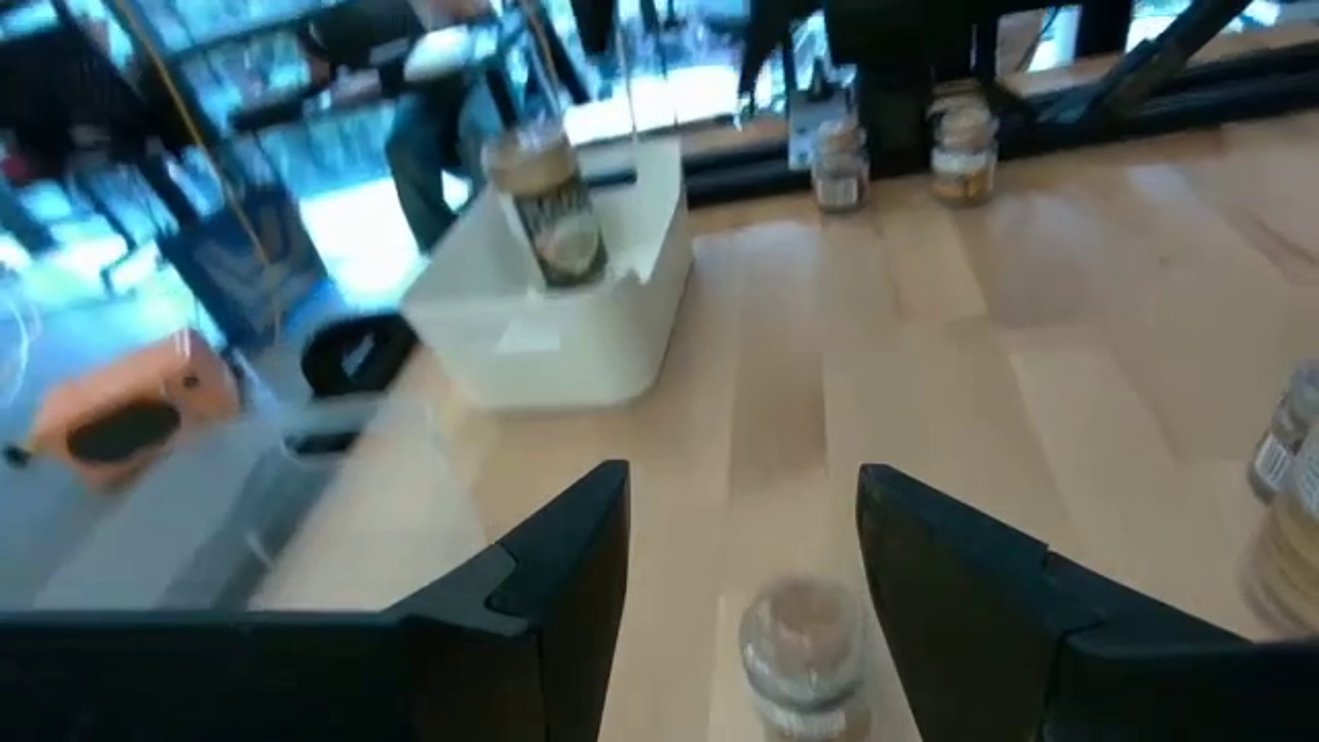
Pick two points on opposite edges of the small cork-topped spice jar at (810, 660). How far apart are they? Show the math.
Physical size ≈ 3.4 cm
Edge pixels: (744, 667), (861, 655)
Size in the image = √((861 − 744)² + (667 − 655)²) = 118 px
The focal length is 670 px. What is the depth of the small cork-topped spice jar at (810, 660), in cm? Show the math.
Distance from the camera = focal length × physical size / size in the image = 670 × 3.4 / 118 = 19.3 cm
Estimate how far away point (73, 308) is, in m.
3.427
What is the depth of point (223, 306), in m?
2.594
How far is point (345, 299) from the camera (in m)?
2.818
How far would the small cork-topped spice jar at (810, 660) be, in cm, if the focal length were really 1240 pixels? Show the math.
Distance from the camera = focal length × physical size / size in the image = 1240 × 3.4 / 118 = 35.7 cm
